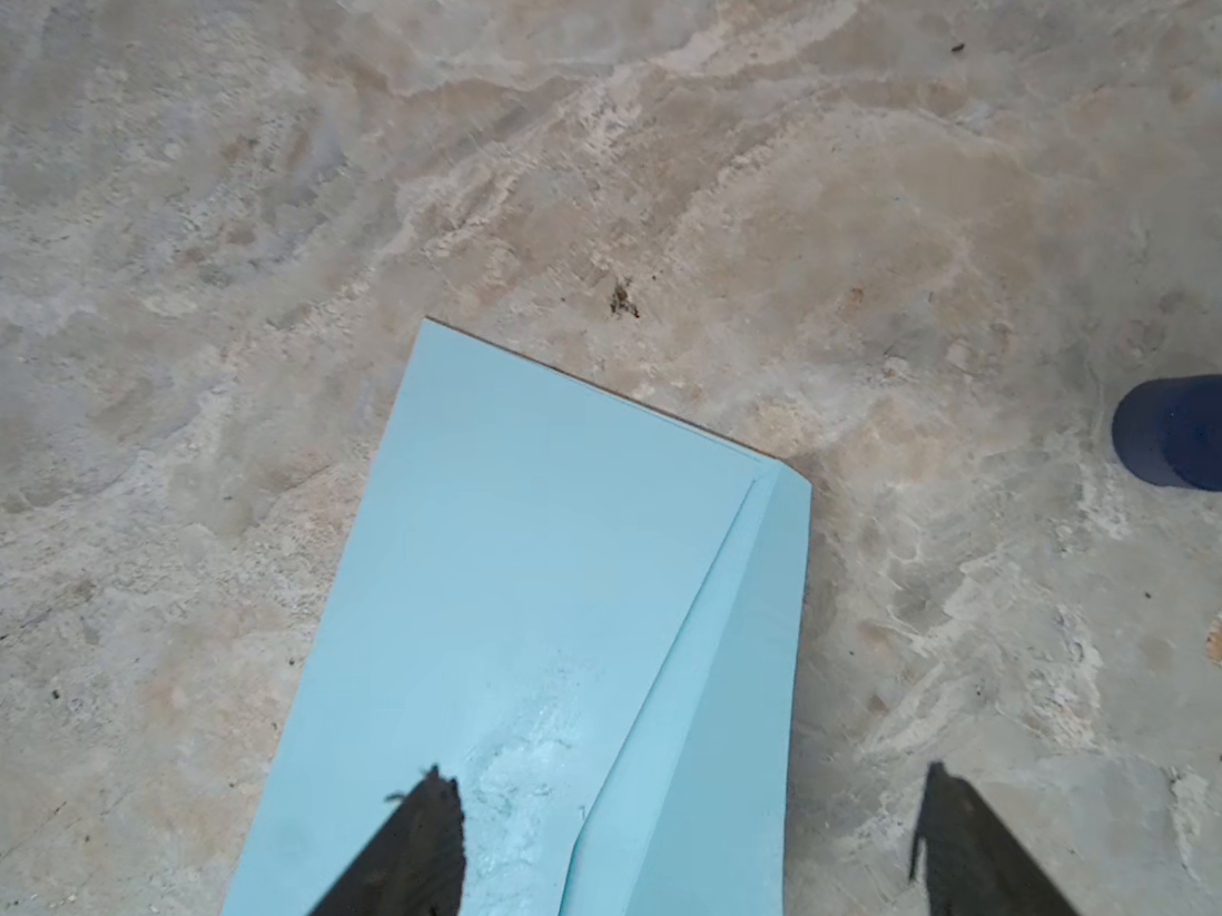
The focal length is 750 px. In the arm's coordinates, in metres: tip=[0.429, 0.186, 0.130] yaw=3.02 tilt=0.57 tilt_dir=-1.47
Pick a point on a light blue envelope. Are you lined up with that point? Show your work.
Light blue envelope: pixel (560, 629)
Where the gripper would land: (737, 631)
Gap right in the picture ≈ -0.050 m
Gap up in the picture ≈ -0.001 m
Picture right, in the arm's axes = (cos(yaw), sin(yaw)) = (cos(3.02), sin(3.02)) = (-0.993, 0.121)
Picture up, in the arm's axes = (-sin(yaw), cos(yaw)) = (-0.121, -0.993)
Move = gap right * picture right + gap up * picture up = -0.050 * (-0.993, 0.121) + (-0.001) * (-0.121, -0.993) = (0.050, -0.005) m
Goal = tip + move = (0.429, 0.186) + (0.050, -0.005) = (0.479, 0.181) m
Distance to move = sqrt(0.050^2 + (-0.005)^2) = 0.050 m
Lined up (within 0.02 m)? 0.050 >= 0.02, so no
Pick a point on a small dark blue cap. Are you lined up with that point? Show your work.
Small dark blue cap: pixel (1190, 424)
Where the gripper would land: (737, 631)
Gap right in the picture ≈ 0.105 m
Gap up in the picture ≈ 0.050 m
Picture right, in the arm's axes = (cos(yaw), sin(yaw)) = (cos(3.02), sin(3.02)) = (-0.993, 0.121)
Picture up, in the arm's axes = (-sin(yaw), cos(yaw)) = (-0.121, -0.993)
Move = gap right * picture right + gap up * picture up = 0.105 * (-0.993, 0.121) + 0.050 * (-0.121, -0.993) = (-0.110, -0.037) m
Goal = tip + move = (0.429, 0.186) + (-0.110, -0.037) = (0.319, 0.149) m
Distance to move = sqrt((-0.110)^2 + (-0.037)^2) = 0.116 m
Lined up (within 0.02 m)? 0.116 >= 0.02, so no
